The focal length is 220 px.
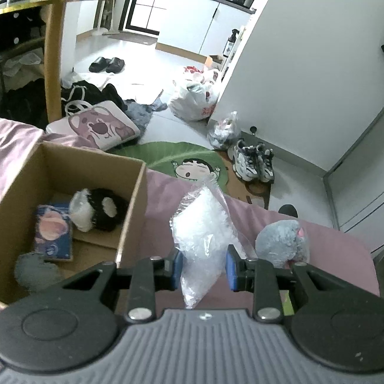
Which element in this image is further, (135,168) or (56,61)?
(56,61)

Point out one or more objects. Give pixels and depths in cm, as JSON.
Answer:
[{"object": "open cardboard box", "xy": [131, 215], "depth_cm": 19.9}, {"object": "wooden post", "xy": [51, 59], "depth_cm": 60.0}, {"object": "grey slipper", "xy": [282, 244], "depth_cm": 26.7}, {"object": "black-and-white plush", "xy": [97, 213], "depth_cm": 24.7}, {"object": "pink cushion", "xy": [97, 129], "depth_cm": 87.0}, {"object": "small printed pack", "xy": [53, 233], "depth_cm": 22.3}]

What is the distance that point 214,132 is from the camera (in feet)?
3.736

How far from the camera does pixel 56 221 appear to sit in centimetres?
22.9

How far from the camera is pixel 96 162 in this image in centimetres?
24.3

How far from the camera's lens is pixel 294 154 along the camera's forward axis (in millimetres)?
1288

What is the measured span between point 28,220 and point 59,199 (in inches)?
2.48

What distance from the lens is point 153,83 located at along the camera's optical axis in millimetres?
1443

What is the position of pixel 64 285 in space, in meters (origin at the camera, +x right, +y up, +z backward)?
(-0.052, -0.037, -0.072)

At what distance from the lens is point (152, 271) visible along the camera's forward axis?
0.090 metres

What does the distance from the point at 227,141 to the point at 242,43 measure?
21.78 inches

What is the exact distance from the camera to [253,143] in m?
1.189

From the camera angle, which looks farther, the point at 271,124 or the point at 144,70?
the point at 144,70

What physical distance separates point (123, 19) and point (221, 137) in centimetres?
236.3

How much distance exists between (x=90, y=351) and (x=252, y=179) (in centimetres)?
107.0

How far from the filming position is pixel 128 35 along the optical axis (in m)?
2.086

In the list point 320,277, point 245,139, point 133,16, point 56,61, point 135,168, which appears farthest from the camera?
point 133,16

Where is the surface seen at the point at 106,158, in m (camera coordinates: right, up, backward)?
(-0.099, 0.039, -0.237)
